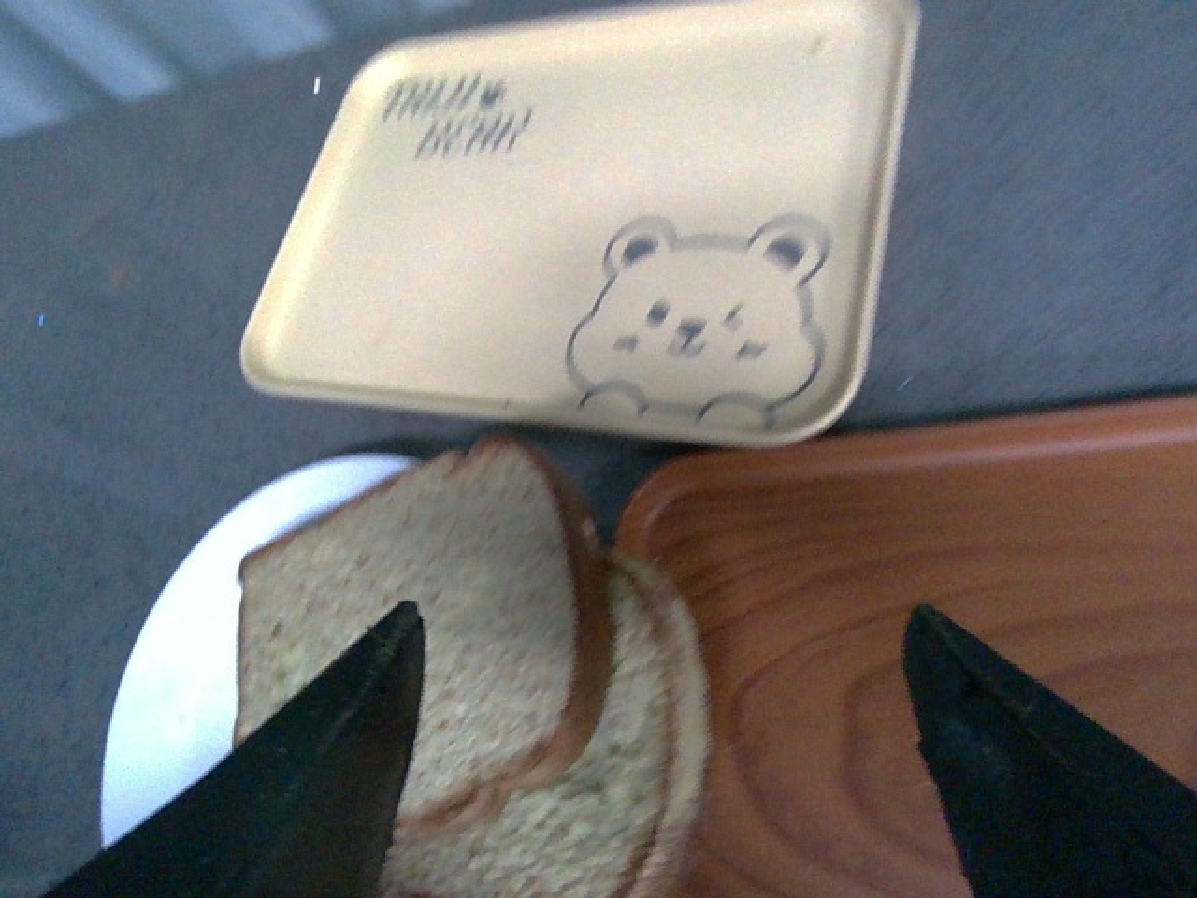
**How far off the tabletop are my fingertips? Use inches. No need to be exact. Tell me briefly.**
The drop is 6 inches.

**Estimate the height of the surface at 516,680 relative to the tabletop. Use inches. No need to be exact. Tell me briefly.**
Its height is 3 inches.

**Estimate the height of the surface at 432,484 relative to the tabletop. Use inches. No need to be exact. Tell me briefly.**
Its height is 3 inches.

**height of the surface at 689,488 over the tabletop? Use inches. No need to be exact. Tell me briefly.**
It's 0 inches up.

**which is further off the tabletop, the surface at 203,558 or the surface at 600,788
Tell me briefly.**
It's the surface at 600,788.

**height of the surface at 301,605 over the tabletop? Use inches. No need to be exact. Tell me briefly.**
Its height is 3 inches.

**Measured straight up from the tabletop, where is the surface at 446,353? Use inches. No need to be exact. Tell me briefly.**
It's 0 inches up.

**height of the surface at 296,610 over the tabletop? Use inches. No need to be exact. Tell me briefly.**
Its height is 3 inches.

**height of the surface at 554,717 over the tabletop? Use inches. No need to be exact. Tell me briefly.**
Its height is 3 inches.

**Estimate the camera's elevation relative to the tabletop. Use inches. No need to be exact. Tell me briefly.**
It's 10 inches up.

